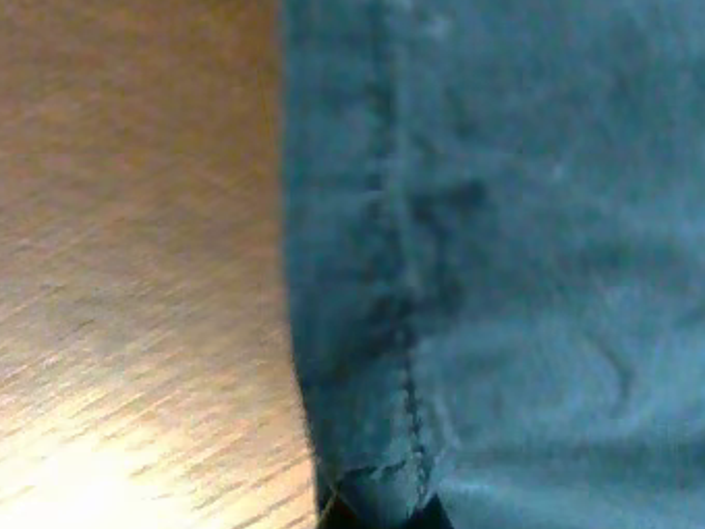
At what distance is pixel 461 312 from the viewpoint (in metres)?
0.14

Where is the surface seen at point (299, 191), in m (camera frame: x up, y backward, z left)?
(0.013, -0.126, 0.010)

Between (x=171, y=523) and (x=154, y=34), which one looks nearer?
(x=154, y=34)

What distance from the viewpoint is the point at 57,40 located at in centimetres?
11.0

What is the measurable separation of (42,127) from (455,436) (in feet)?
0.32

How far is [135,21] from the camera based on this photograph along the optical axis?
0.364 ft

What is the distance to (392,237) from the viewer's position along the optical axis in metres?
0.13

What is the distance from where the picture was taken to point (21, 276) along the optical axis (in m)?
0.12

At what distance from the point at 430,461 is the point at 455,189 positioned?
0.187ft

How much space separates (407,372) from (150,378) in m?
0.05

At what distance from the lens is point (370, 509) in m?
0.08

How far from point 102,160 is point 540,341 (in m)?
0.09

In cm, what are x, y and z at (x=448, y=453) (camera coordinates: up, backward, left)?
(-4.0, -14.0, -2.0)

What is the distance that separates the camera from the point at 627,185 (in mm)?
135

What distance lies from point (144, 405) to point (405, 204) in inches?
2.54

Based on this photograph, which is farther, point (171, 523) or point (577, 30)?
point (171, 523)

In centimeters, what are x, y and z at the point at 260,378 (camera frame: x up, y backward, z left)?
(-2.3, -13.7, 1.8)

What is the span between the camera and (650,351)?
14.4cm

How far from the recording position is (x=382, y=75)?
121 millimetres

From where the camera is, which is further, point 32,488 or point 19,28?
point 32,488

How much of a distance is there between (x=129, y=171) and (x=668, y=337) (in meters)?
0.12
